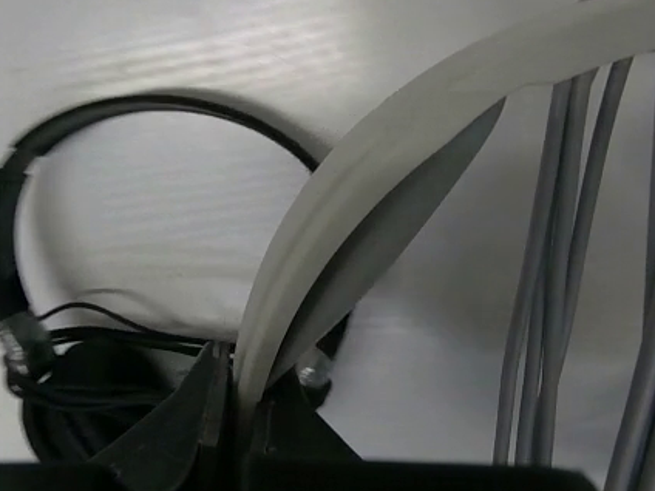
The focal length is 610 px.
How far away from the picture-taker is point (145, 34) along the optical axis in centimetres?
24.0

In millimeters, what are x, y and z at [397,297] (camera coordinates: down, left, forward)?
(23, -30, 264)

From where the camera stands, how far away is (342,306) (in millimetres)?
116

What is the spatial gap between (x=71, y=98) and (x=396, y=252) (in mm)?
189

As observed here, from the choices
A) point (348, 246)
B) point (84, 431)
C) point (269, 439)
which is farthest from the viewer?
point (84, 431)

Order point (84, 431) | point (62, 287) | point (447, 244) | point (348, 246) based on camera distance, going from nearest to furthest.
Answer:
point (348, 246), point (84, 431), point (447, 244), point (62, 287)

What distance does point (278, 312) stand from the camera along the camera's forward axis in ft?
0.346

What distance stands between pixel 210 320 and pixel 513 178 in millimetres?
143

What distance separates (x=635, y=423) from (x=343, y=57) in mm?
167

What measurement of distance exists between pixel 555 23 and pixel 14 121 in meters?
0.228

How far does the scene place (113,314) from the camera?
0.277m

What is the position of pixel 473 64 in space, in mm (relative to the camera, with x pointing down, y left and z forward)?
(-30, -24, 106)

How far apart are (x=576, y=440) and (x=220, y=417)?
0.756 feet

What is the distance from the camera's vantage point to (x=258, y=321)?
10.8 cm

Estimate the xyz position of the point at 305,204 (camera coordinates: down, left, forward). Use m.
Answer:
(-0.007, 0.004, 0.108)

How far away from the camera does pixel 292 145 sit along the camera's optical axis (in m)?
0.230

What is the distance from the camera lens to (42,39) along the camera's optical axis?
0.243m

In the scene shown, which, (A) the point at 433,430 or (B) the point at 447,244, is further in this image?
(A) the point at 433,430

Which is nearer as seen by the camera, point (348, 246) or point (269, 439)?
point (269, 439)

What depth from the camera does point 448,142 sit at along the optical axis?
10.5cm

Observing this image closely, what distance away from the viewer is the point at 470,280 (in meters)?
0.259

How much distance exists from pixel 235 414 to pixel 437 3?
0.177 m

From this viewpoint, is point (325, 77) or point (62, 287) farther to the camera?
point (62, 287)
